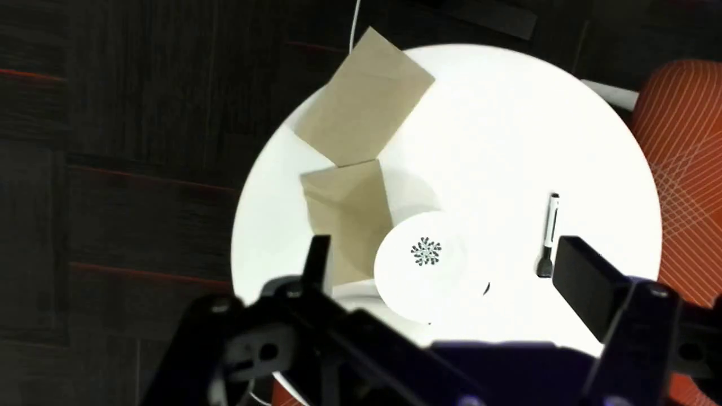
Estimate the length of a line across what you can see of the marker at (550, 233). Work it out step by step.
Actual size ≈ 11.7 cm
Endpoints: (543, 277), (558, 194)
Apparent size = √((558 − 543)² + (277 − 194)²) = 84 px
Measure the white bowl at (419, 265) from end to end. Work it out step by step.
Actual size ≈ 13.9 cm
Endpoints: (420, 214), (420, 321)
Apparent size = 321 − 214 = 107 px
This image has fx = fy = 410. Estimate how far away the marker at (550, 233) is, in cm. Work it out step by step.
Distance from the camera = focal length × actual size ÷ apparent size = 410 × 11.7 ÷ 84 = 57.1 cm
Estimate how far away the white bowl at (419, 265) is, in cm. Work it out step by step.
Distance from the camera = focal length × actual size ÷ apparent size = 410 × 13.9 ÷ 107 = 53.3 cm
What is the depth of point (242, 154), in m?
1.259
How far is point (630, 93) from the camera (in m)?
1.070
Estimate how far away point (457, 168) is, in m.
0.546
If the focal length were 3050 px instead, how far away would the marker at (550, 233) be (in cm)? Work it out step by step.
Distance from the camera = focal length × actual size ÷ apparent size = 3050 × 11.7 ÷ 84 = 424.8 cm
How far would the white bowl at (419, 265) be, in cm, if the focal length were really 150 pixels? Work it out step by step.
Distance from the camera = focal length × actual size ÷ apparent size = 150 × 13.9 ÷ 107 = 19.5 cm
